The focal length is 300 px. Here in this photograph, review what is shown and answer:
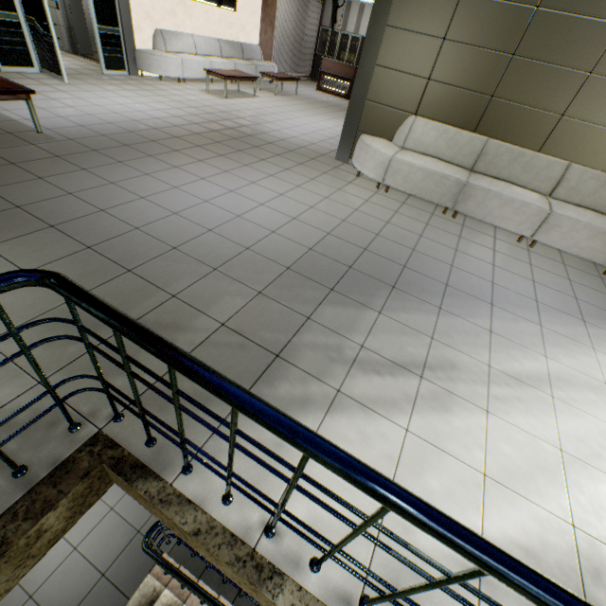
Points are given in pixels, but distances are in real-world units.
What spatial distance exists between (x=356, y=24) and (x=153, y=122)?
46.3 ft

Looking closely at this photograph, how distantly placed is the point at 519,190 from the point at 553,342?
109 inches

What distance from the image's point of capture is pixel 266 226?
3.61 metres

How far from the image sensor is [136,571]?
375cm

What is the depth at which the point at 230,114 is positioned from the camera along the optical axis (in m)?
7.38

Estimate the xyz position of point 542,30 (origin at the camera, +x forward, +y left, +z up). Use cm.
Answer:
(407, -321, 366)

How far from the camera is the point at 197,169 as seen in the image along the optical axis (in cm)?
447

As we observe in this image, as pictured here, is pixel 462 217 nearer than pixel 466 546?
No

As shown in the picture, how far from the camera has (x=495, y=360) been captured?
264 cm

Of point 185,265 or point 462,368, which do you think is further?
point 185,265

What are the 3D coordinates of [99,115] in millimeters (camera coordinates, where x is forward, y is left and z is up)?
(5465, 3663, 3390)

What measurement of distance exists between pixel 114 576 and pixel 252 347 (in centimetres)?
384

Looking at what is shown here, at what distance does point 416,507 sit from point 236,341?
1.71 m

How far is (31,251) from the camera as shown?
8.33ft

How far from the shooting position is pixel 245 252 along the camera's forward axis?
313 cm

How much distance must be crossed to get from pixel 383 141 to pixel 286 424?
567 centimetres

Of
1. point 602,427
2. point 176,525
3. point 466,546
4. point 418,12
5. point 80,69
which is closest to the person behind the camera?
point 466,546

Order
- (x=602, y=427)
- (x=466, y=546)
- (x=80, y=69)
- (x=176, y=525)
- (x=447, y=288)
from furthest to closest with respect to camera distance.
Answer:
(x=80, y=69), (x=447, y=288), (x=602, y=427), (x=176, y=525), (x=466, y=546)

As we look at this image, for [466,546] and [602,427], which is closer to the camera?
[466,546]

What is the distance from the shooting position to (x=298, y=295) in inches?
109

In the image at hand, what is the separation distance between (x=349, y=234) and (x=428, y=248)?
1077mm

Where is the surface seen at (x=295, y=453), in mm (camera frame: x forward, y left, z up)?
(1733, 41, -859)

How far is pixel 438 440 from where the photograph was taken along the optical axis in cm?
196
